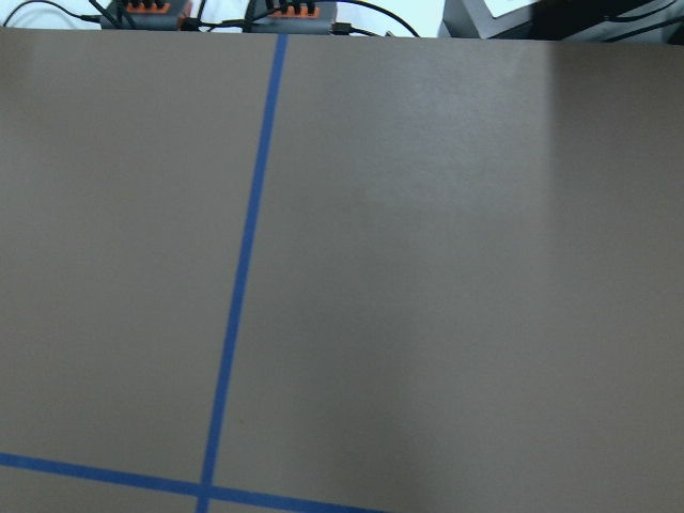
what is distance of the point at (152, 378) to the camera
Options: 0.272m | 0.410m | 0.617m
0.410m
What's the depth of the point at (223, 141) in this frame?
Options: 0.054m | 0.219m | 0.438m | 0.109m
0.438m
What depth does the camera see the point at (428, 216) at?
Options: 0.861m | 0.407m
0.407m
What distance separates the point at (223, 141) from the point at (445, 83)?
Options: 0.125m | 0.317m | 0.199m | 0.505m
0.199m
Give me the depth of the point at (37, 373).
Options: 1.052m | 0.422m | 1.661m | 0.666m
0.422m
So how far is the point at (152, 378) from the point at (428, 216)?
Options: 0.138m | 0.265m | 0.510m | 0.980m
0.265m
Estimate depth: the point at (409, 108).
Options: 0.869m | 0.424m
0.424m
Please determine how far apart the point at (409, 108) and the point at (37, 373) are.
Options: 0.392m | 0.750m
0.392m
